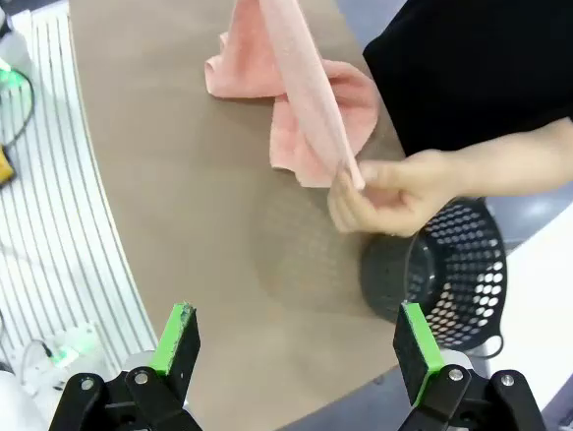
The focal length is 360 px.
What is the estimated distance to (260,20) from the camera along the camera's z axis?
501 mm

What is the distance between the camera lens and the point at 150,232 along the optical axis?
573mm

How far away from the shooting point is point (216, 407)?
568 mm

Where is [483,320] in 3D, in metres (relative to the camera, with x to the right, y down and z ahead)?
(0.361, 0.191, 0.564)

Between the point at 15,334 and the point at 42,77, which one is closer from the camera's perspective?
the point at 15,334

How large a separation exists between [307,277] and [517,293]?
641 mm

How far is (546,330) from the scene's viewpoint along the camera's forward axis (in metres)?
0.864

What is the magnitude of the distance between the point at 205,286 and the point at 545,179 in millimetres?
575

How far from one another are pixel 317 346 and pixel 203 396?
230 mm

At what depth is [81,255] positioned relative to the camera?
653 millimetres

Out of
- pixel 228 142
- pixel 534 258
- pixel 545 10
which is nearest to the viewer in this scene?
pixel 545 10

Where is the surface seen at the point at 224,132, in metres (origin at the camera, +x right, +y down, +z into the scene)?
(-0.113, -0.152, 0.631)

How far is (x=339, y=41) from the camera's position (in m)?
0.728

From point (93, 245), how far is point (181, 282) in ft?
0.800

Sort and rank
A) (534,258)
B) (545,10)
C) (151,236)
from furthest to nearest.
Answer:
(534,258), (151,236), (545,10)

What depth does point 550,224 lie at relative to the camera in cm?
90.7

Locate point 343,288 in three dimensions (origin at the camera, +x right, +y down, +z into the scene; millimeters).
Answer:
(109, 139, 662)

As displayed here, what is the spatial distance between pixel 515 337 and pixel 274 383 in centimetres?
70.2

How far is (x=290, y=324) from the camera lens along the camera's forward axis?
2.050 ft

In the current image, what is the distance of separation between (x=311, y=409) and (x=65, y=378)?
1.518ft

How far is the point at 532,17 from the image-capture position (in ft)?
1.222

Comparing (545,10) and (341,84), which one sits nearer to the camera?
(545,10)
